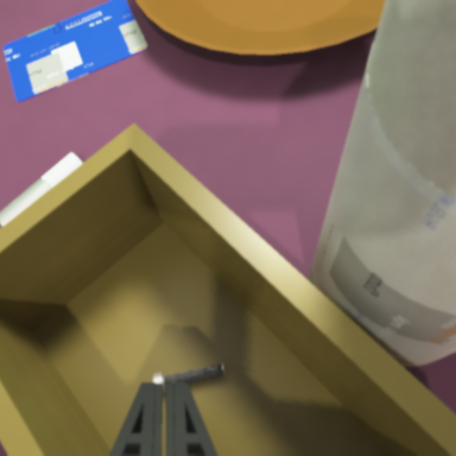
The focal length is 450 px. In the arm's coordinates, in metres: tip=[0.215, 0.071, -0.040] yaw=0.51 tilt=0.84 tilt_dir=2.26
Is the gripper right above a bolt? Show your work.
Bolt: pixel (189, 375)
Where the gripper would land if it went straight down: (186, 404)
Gap right in the picture ≈ 0.002 m
Gap up in the picture ≈ 0.009 m
Picture right, in the arm's axes = (cos(yaw), sin(yaw)) = (cos(0.51), sin(0.51)) = (0.873, 0.488)
Picture up, in the arm's axes = (-sin(yaw), cos(yaw)) = (-0.488, 0.873)
Move = gap right · picture right + gap up · picture up = 0.002 · (0.873, 0.488) + 0.009 · (-0.488, 0.873) = (-0.003, 0.009) m
Goal = tip + move = (0.215, 0.071) + (-0.003, 0.009) = (0.212, 0.080) m
Distance to move = √((-0.003)² + 0.009²) = 0.009 m
Lined up (within 0.02 m)? 0.009 < 0.02, so yes
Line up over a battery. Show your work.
Battery: pixel (39, 188)
Where the gripper would land if it went straight down: (186, 404)
Gap right in the picture ≈ -0.071 m
Gap up in the picture ≈ 0.099 m
Picture right, in the arm's axes = (cos(yaw), sin(yaw)) = (cos(0.51), sin(0.51)) = (0.873, 0.488)
Picture up, in the arm's axes = (-sin(yaw), cos(yaw)) = (-0.488, 0.873)
Move = gap right · picture right + gap up · picture up = -0.071 · (0.873, 0.488) + 0.099 · (-0.488, 0.873) = (-0.110, 0.052) m
Goal = tip + move = (0.215, 0.071) + (-0.110, 0.052) = (0.105, 0.123) m
Distance to move = √((-0.110)² + 0.052²) = 0.122 m
Lined up to begin with (within 0.02 m)? 0.122 ≥ 0.02, so no
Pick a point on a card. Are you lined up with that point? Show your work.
Card: pixel (73, 49)
Where the gripper would land if it went straight down: (186, 404)
Gap right in the picture ≈ -0.070 m
Gap up in the picture ≈ 0.208 m
Picture right, in the arm's axes = (cos(yaw), sin(yaw)) = (cos(0.51), sin(0.51)) = (0.873, 0.488)
Picture up, in the arm's axes = (-sin(yaw), cos(yaw)) = (-0.488, 0.873)
Move = gap right · picture right + gap up · picture up = -0.070 · (0.873, 0.488) + 0.208 · (-0.488, 0.873) = (-0.163, 0.147) m
Goal = tip + move = (0.215, 0.071) + (-0.163, 0.147) = (0.052, 0.218) m
Distance to move = √((-0.163)² + 0.147²) = 0.219 m
Lined up (within 0.02 m)? 0.219 ≥ 0.02, so no
